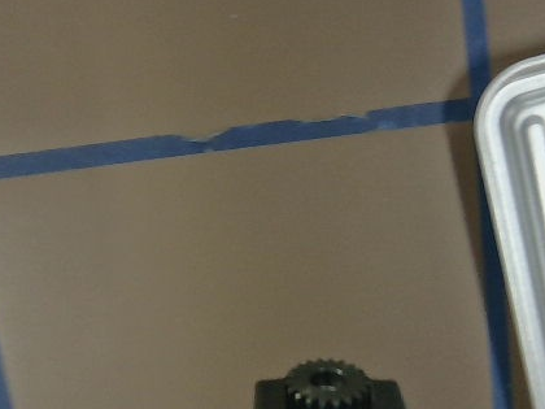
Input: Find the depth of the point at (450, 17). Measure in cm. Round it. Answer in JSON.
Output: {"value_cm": 26}
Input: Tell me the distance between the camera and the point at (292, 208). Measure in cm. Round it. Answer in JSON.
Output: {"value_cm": 27}
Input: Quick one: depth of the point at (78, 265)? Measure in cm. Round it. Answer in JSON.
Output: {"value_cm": 28}
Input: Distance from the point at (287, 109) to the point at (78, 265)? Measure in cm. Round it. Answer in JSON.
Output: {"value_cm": 12}
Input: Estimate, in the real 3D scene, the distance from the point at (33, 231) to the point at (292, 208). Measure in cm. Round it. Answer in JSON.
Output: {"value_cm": 12}
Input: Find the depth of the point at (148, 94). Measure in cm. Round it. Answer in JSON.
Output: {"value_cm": 26}
